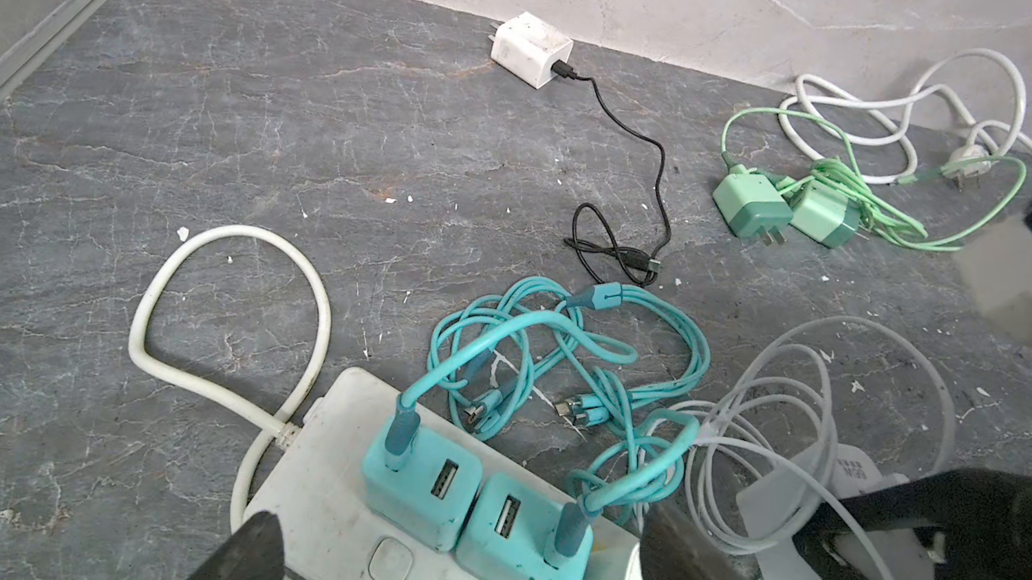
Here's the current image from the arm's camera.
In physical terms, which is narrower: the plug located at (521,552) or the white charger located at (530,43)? The plug
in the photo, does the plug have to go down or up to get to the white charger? Up
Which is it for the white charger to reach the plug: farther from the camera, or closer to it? Closer
